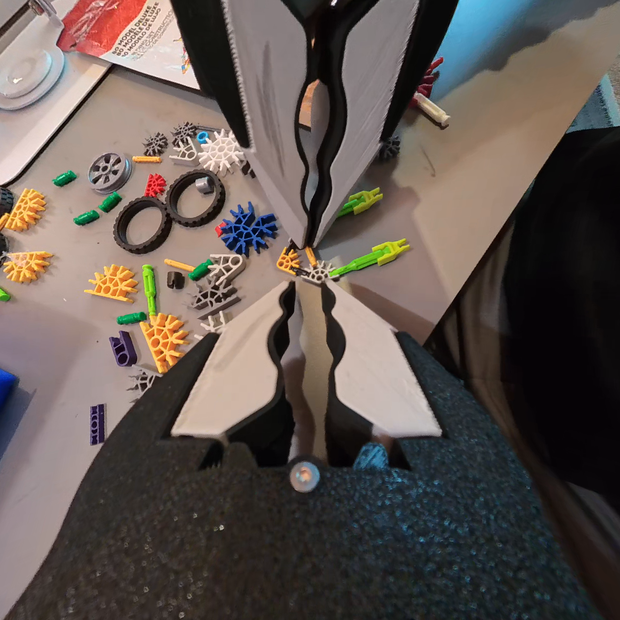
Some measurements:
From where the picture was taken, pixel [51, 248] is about 20.7 cm away.
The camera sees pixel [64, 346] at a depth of 18.0 cm.
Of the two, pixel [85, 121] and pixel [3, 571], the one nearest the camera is pixel [3, 571].
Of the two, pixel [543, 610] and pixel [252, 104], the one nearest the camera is pixel [543, 610].
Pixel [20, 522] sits 15.4 cm from the camera.
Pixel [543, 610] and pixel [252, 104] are 13.8 cm apart.
